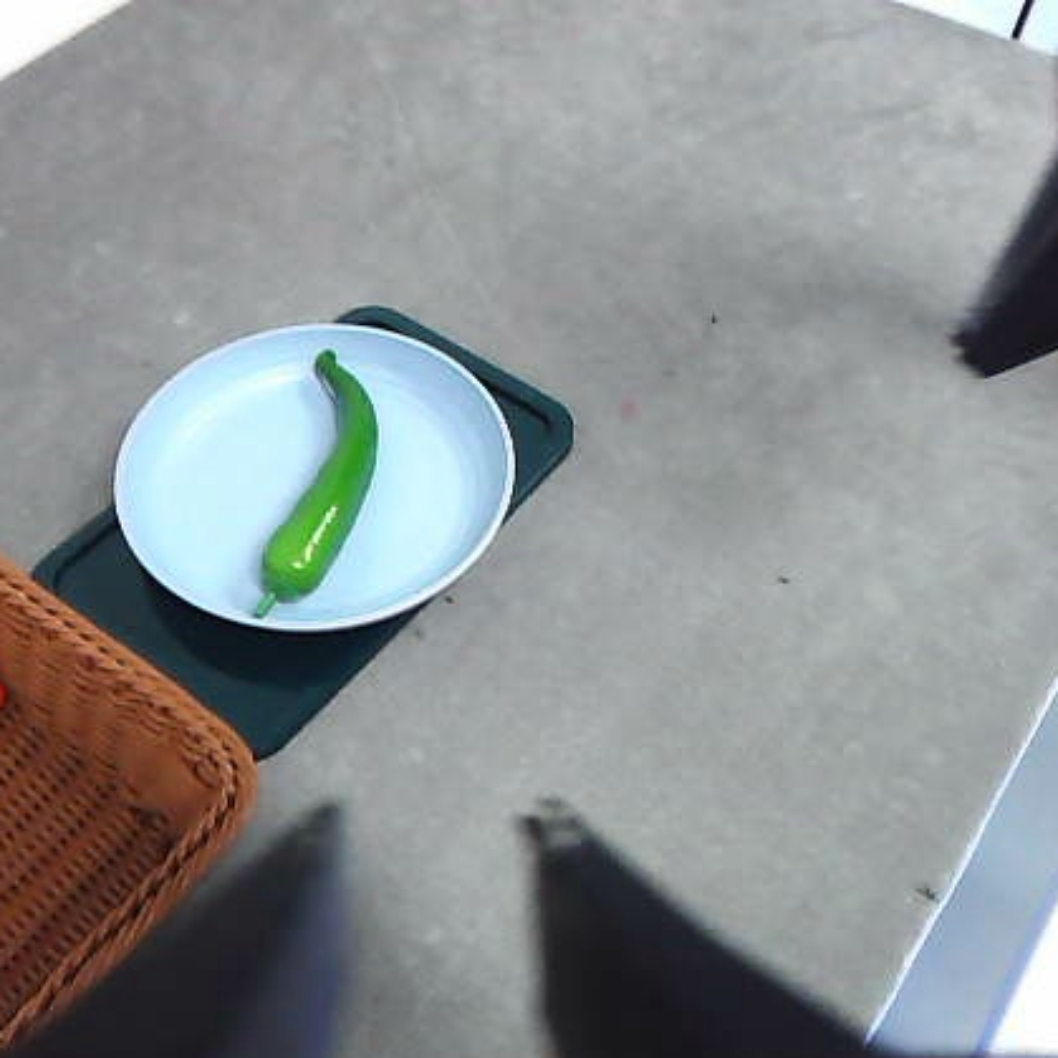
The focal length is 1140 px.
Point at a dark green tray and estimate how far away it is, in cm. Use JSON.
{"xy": [263, 680], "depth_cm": 53.6}
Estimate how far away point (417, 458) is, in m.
0.61
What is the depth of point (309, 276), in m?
0.70
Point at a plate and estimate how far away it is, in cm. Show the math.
Pixel: (225, 448)
Edge pixels: (117, 477), (511, 477)
Size in pixels = 511 − 117 = 394 px
Physical size ≈ 20.0 cm
Depth = focal length × physical size / size in pixels = 1140 × 20.0 / 394 = 57.9 cm
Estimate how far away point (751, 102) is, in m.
0.78
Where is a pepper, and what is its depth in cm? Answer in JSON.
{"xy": [299, 556], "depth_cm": 55.0}
